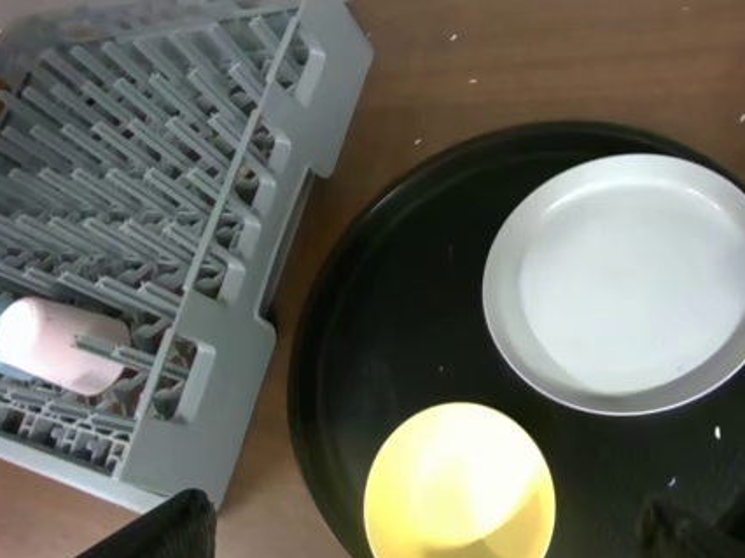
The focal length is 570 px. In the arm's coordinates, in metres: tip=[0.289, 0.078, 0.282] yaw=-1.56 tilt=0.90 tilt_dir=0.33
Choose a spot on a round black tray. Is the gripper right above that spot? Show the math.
Round black tray: pixel (397, 355)
Spot straight below the gripper: (597, 549)
Offset right in the image ≈ -0.136 m
Offset up in the image ≈ 0.139 m
Image right, in the arm's axes = (cos(yaw), sin(yaw)) = (cos(-1.56), sin(-1.56)) = (0.011, -1.000)
Image up, in the arm's axes = (-sin(yaw), cos(yaw)) = (1.000, 0.011)
Move = offset right × image right + offset up × image up = -0.136 × (0.011, -1.000) + 0.139 × (1.000, 0.011) = (0.138, 0.138) m
New position = tip + move = (0.289, 0.078) + (0.138, 0.138) = (0.427, 0.216) m
Distance to move = √(0.138² + 0.138²) = 0.195 m
Lined up (within 0.02 m)? 0.195 ≥ 0.02, so no
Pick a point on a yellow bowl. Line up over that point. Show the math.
Yellow bowl: pixel (459, 490)
Spot straight below the gripper: (597, 549)
Offset right in the image ≈ -0.086 m
Offset up in the image ≈ 0.036 m
Image right, in the arm's axes = (cos(yaw), sin(yaw)) = (cos(-1.56), sin(-1.56)) = (0.011, -1.000)
Image up, in the arm's axes = (-sin(yaw), cos(yaw)) = (1.000, 0.011)
Move = offset right × image right + offset up × image up = -0.086 × (0.011, -1.000) + 0.036 × (1.000, 0.011) = (0.035, 0.086) m
New position = tip + move = (0.289, 0.078) + (0.035, 0.086) = (0.324, 0.164) m
Distance to move = √(0.035² + 0.086²) = 0.093 m
Lined up to begin with (within 0.02 m)? 0.093 ≥ 0.02, so no
